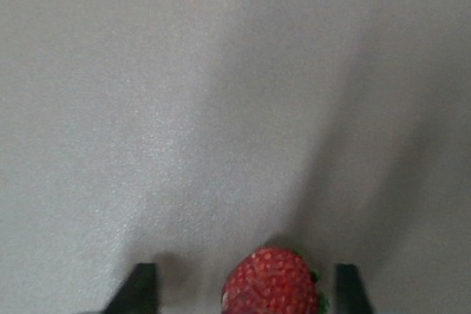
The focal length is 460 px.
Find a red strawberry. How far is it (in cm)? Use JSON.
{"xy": [272, 302], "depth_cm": 14.6}
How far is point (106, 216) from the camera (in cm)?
16.5
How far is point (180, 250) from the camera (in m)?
0.16
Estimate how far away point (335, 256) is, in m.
0.16
